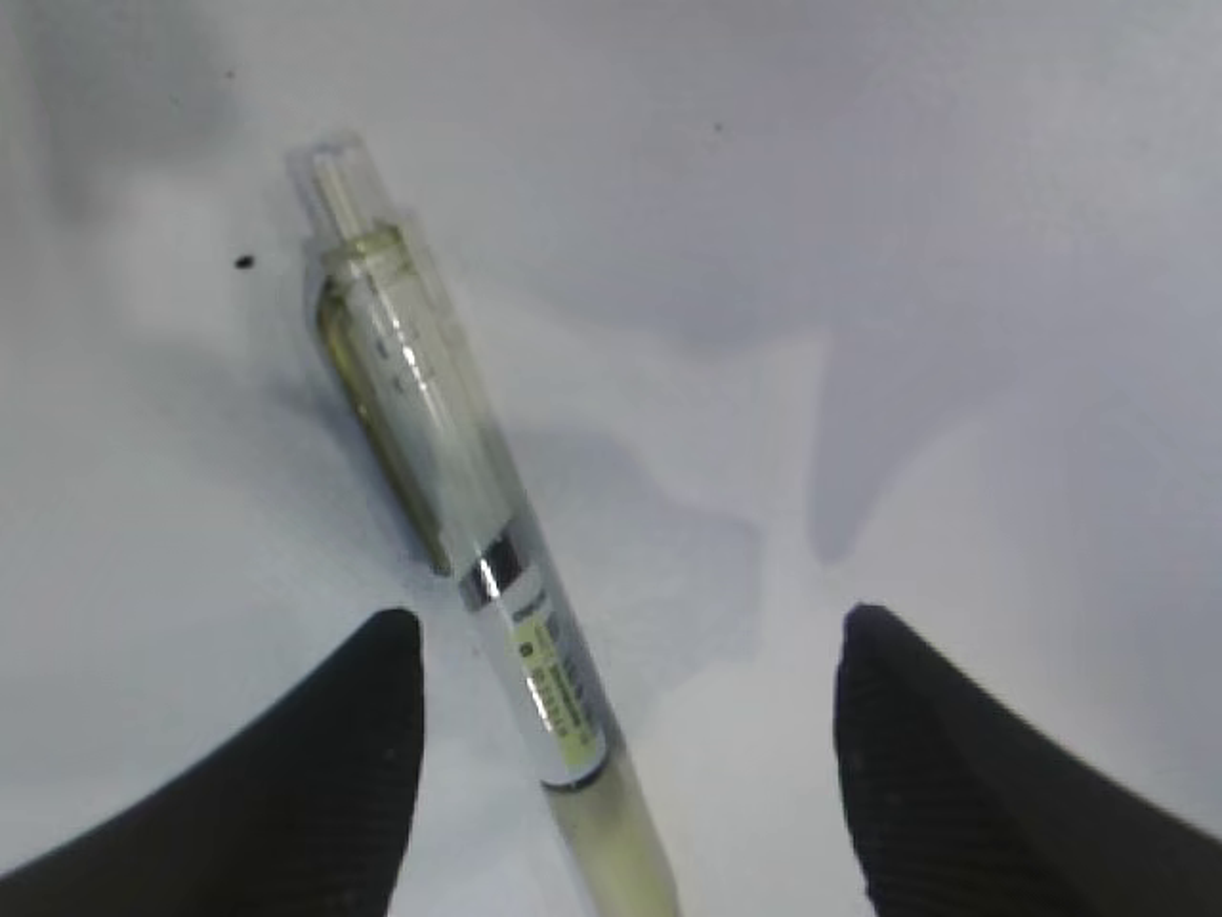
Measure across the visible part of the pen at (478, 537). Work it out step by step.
Actual size ≈ 1.6 cm
Edge pixels: (430, 560), (532, 513)
Size in the image = √((532 − 430)² + (560 − 513)²) = 112 px
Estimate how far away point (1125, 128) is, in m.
0.118
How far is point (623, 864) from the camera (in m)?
0.146
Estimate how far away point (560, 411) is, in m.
0.130
